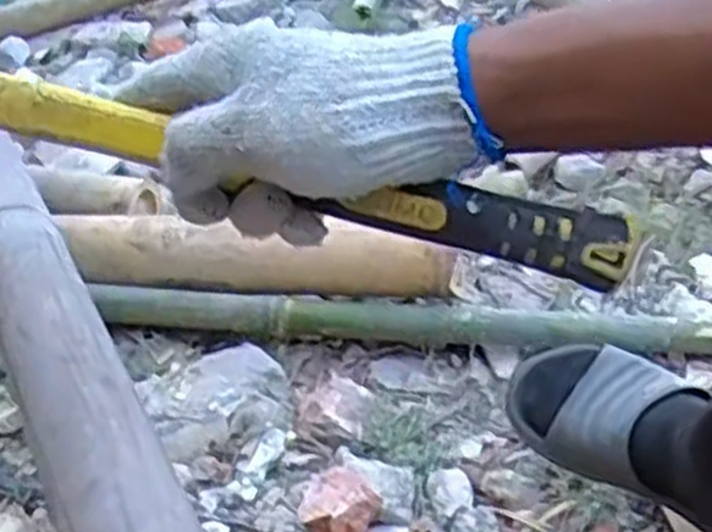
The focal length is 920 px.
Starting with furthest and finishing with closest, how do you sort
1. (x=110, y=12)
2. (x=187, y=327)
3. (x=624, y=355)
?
(x=110, y=12) > (x=187, y=327) > (x=624, y=355)

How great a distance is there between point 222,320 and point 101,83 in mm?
676

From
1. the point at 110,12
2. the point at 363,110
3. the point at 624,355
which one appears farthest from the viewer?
the point at 110,12

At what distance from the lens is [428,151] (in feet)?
1.124

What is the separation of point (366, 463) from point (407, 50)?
534mm

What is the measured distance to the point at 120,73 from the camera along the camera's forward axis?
1460 millimetres

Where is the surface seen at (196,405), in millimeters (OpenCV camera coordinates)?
(-148, 130, 855)

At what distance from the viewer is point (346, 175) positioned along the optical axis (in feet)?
1.111

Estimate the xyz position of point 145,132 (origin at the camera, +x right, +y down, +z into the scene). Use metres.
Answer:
(-0.089, -0.057, 0.389)

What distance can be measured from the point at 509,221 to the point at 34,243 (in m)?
0.453

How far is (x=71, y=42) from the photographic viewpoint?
5.111 ft

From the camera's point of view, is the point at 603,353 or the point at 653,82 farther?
the point at 603,353

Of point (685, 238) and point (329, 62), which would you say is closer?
point (329, 62)

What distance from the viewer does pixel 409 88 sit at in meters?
0.330

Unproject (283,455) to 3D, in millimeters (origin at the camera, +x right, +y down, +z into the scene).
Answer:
(-65, 172, 837)

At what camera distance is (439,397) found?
2.916 feet

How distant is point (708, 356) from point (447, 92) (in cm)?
64.0

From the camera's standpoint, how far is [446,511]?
2.514 ft

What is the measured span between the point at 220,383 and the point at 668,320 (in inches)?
16.91

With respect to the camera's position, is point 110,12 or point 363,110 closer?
point 363,110

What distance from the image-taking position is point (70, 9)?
1596 mm

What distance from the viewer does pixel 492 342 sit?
91.5 centimetres

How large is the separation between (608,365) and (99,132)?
1.558 ft
